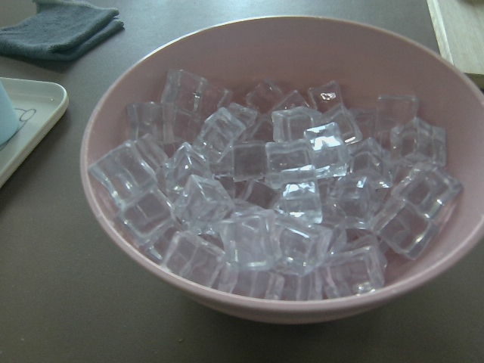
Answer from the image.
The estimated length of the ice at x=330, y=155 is 0.03 m.
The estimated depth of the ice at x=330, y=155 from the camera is 0.20 m.
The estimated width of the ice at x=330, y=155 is 0.02 m.
